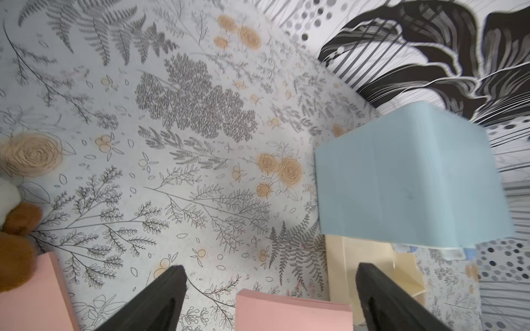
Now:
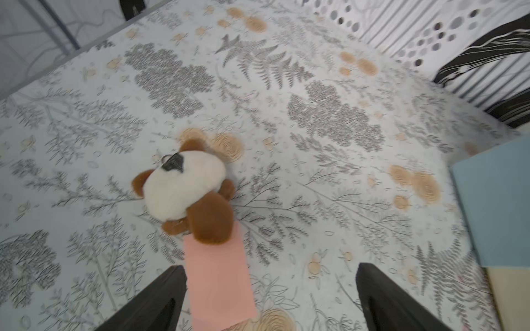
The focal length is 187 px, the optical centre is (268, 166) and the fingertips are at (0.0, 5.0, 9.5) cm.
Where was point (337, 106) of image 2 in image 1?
[206, 88]
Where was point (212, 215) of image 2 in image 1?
out of view
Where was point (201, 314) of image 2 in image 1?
out of view
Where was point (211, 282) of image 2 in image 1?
out of view
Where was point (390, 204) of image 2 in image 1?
[253, 194]
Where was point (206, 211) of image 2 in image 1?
out of view
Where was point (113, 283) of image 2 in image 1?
out of view
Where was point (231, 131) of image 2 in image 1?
[39, 130]
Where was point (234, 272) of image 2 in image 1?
[44, 312]
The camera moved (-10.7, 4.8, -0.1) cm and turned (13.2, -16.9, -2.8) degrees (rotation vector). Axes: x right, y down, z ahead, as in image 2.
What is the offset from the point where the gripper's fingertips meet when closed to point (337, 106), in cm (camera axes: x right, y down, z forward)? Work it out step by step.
Same point in image 1: (206, 88)
Lens distortion: small
Corrected for the turn = (206, 88) rotated by (-13.2, 16.9, 2.8) degrees = (268, 136)
Parallax in x = 268 - 337 = -69 px
Pixels from centre = 268 - 268 = 0 px
Depth = (focal length * move right - pixels from centre * move ahead) / parallax = (187 * (-10.7) - 0 * (-0.1)) / (-69) = (-2000.9 - 0) / (-69) = -2000.9 / (-69) = 29.0 cm
Right of the camera: about 10.7 cm
Down from the camera: about -8.8 cm
Offset = (right, down, depth) - fingertips = (10.7, -8.8, 29.0) - (0.0, 5.0, 9.5) = (10.7, -13.8, 19.5) cm
Between the fingers? no
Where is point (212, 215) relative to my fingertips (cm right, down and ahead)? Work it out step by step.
Same point in image 1: out of view, so can't triangulate
Depth: about 16.5 cm
Right of the camera: about -4.9 cm
Down from the camera: about 4.0 cm
Offset = (right, down, depth) - fingertips = (-4.9, 4.0, 16.5) - (0.0, 5.0, 9.5) = (-4.9, -1.0, 7.0) cm
Between the fingers? no
